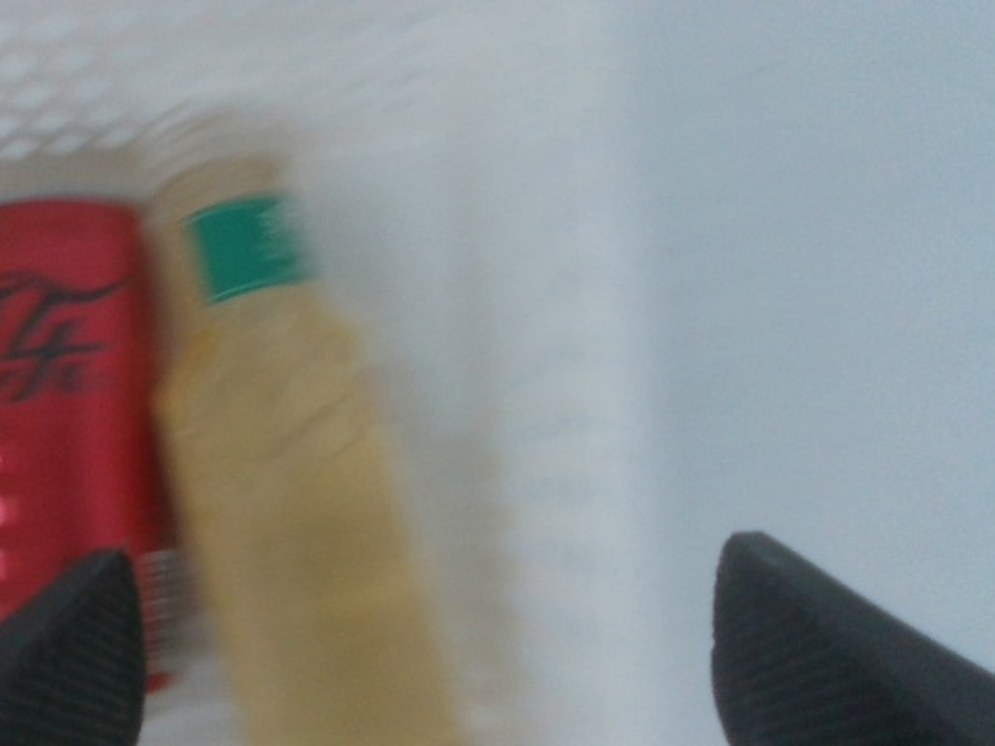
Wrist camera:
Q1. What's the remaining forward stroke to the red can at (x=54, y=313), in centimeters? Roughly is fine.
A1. 15 cm

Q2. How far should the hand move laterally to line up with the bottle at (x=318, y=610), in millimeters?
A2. Left by 23 mm

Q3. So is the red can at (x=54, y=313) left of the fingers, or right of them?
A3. Left

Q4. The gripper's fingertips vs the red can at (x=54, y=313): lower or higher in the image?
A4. Lower

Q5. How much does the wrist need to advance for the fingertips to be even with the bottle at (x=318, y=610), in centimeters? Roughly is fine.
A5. 10 cm

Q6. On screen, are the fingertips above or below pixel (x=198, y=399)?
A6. Below

